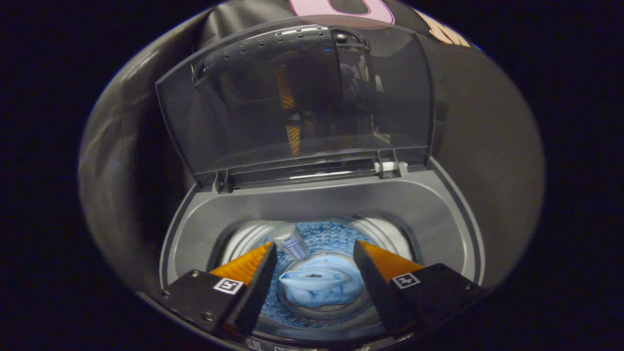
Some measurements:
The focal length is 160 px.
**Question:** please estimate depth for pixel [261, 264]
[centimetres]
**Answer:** 10.0 centimetres

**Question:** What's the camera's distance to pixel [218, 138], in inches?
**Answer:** 7.8 inches

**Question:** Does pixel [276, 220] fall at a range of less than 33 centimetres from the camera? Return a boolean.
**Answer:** True

